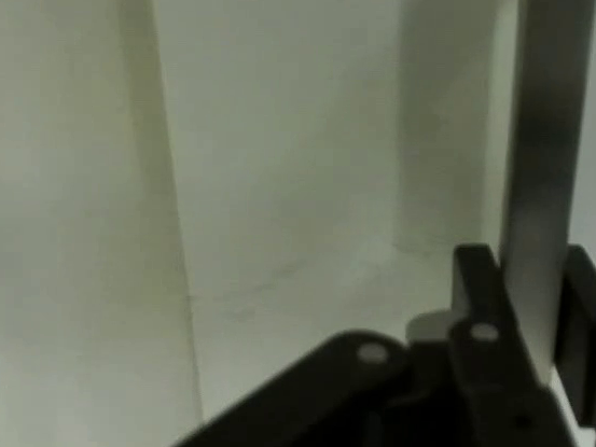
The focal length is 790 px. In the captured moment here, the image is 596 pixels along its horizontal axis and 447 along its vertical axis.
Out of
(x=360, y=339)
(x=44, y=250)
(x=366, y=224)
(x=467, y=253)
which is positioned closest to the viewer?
(x=360, y=339)

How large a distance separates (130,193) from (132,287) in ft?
0.107

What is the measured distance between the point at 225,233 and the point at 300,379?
0.086 meters

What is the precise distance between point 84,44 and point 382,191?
9.0 centimetres

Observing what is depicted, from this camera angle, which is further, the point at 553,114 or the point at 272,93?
the point at 272,93

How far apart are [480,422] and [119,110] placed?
154 millimetres

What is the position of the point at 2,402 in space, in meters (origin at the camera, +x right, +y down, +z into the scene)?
(-0.098, 0.060, 0.278)

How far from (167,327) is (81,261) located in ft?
0.109

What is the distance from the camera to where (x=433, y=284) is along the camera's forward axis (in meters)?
0.194

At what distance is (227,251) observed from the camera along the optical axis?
0.650 ft

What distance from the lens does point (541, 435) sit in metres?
0.092

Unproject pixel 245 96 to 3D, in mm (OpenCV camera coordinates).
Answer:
(-12, -29, 179)

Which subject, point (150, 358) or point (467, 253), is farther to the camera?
point (150, 358)

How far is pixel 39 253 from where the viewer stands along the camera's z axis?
0.811ft

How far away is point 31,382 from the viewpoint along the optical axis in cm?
27.2

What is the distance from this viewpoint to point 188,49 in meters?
0.176

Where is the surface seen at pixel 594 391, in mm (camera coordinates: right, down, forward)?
(50, 28, 130)

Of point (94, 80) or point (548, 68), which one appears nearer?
point (548, 68)

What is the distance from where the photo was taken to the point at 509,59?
167 millimetres

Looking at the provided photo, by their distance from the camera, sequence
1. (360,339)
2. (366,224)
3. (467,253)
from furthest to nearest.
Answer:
(366,224) > (467,253) > (360,339)

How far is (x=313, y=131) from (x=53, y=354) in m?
0.134

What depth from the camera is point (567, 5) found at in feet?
0.432

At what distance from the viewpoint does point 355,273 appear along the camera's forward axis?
0.196m
